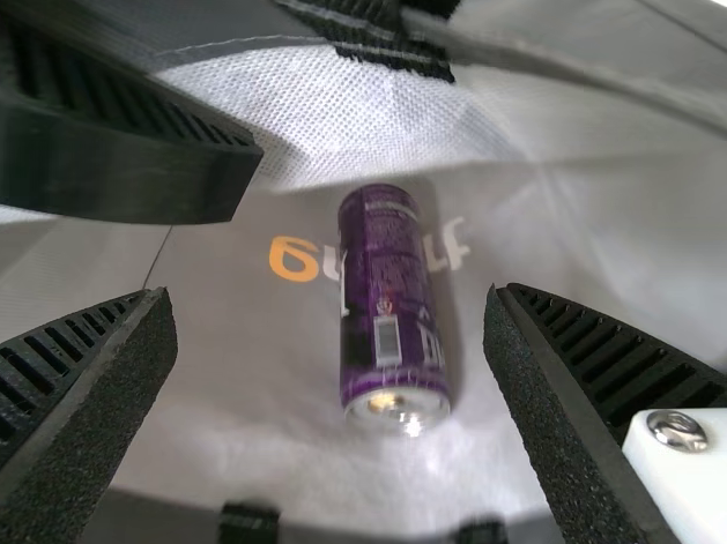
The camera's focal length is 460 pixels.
In camera coordinates, the spot at (364, 251) has a depth of twenty-nine centimetres.
In this image, the depth of the spot at (428, 54) is roughly eleven centimetres.
The depth of the spot at (428, 438) is twenty-five centimetres.
